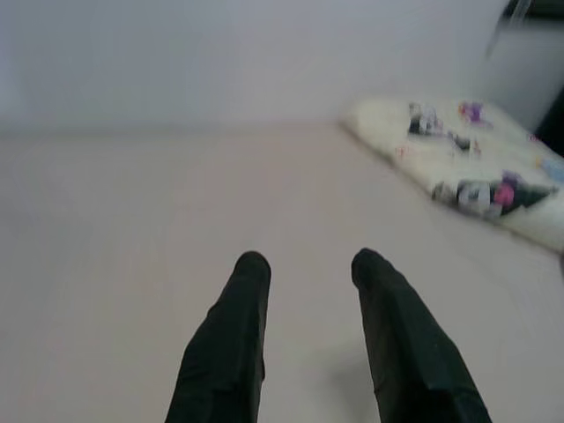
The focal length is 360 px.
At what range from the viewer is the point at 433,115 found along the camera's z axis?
1.079 metres

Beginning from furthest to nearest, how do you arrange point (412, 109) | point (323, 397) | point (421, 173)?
point (412, 109) → point (421, 173) → point (323, 397)

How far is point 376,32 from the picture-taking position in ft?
3.115

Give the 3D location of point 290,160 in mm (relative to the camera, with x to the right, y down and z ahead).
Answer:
(11, -119, 860)

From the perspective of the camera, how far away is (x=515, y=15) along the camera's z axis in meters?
1.120

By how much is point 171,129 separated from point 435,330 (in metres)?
0.902

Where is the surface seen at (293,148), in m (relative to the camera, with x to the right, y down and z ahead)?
(0.020, -0.156, 0.906)

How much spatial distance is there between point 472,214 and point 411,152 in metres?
0.208

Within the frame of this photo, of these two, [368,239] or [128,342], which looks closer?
[128,342]

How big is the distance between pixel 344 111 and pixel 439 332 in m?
1.037

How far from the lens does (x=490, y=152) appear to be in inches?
38.75

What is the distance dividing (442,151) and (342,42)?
1.246 ft

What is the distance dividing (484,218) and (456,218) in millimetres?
63

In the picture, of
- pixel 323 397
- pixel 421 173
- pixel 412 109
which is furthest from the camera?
pixel 412 109

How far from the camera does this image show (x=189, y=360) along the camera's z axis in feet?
0.232

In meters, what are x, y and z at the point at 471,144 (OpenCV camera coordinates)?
(0.517, -0.186, 1.001)

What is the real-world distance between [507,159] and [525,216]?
0.954ft

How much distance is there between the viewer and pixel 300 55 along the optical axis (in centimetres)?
90.5

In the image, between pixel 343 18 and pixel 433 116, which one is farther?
pixel 433 116

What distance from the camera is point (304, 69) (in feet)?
3.055

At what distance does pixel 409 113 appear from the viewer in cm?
103.6

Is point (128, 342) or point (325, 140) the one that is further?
point (325, 140)

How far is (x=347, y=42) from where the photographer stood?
3.068 feet
